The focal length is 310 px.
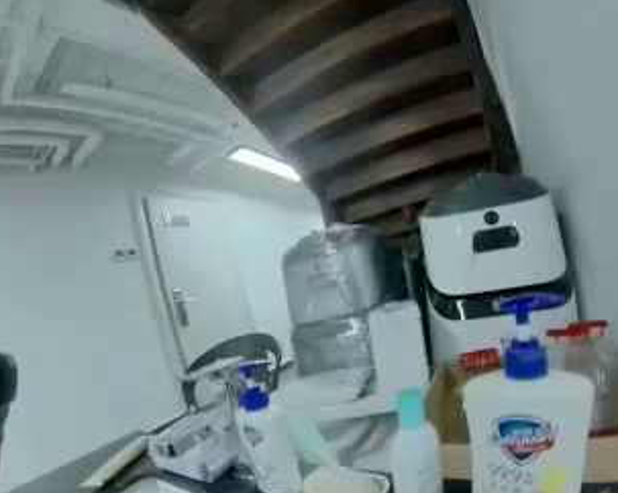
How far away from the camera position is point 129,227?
8.011ft

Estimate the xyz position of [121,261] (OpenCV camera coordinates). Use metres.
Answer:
(-1.485, 0.047, 2.281)

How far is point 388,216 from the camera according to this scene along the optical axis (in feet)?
7.99

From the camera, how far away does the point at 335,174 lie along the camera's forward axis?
231.9cm

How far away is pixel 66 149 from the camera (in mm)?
1931

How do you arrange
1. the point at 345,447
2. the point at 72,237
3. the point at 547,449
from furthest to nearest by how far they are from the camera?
the point at 72,237
the point at 345,447
the point at 547,449

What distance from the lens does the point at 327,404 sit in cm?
99.0

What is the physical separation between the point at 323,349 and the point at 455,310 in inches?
25.57

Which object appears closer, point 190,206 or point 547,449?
point 547,449

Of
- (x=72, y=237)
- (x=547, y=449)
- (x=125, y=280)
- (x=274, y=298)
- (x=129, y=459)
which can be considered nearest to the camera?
(x=547, y=449)

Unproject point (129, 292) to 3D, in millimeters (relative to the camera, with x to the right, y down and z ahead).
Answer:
(-1422, 292, 2246)

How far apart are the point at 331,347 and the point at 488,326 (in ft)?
2.32

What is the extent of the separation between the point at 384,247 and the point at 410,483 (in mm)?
1364

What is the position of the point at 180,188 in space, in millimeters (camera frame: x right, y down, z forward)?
(-1232, -608, 2999)

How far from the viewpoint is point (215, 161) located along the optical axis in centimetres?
350.6

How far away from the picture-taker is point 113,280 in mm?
2172

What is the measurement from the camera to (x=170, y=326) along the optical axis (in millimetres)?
2411

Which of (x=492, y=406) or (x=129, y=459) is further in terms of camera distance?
(x=129, y=459)

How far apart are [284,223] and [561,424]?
13.746 ft

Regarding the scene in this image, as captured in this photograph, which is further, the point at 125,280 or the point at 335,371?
the point at 125,280

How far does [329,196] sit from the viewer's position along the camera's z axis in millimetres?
2396

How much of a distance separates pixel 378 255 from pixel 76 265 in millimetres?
2068

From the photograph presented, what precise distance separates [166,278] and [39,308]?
1054 mm
